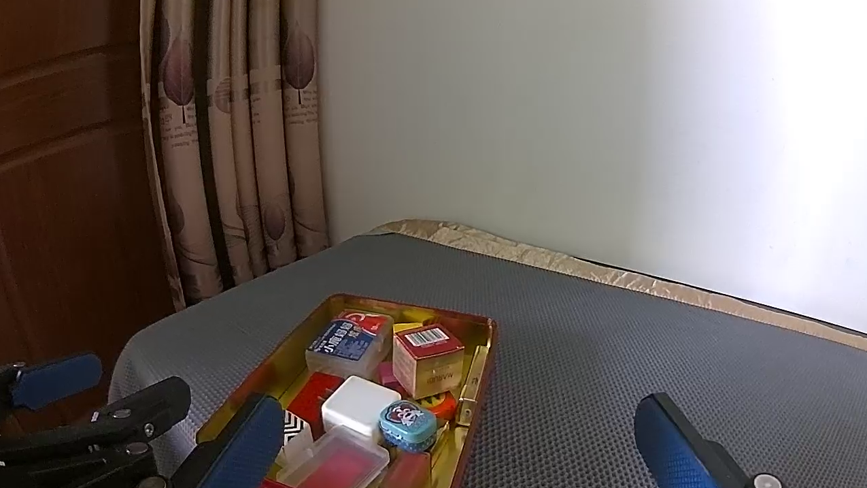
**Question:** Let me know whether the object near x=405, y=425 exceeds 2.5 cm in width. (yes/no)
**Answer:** Yes

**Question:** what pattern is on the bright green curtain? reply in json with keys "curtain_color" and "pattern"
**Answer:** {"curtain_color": "beige or tan, not bright green", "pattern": "dark leaf shapes and some printed writing"}

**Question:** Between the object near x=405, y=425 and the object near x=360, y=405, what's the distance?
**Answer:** Approximately 4.3 cm

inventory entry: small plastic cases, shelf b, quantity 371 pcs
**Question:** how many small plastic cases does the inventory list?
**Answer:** 371 pcs

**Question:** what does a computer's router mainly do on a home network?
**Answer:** passes data between devices and the internet

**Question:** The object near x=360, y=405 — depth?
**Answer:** Approximately 31.7 cm

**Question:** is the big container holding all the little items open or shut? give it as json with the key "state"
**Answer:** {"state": "open"}

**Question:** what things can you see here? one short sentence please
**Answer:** there's an open box of small containers on a grey covered surface, a patterned curtain, a brown wooden panel, a pale wall and parts of a black and blue gripper.

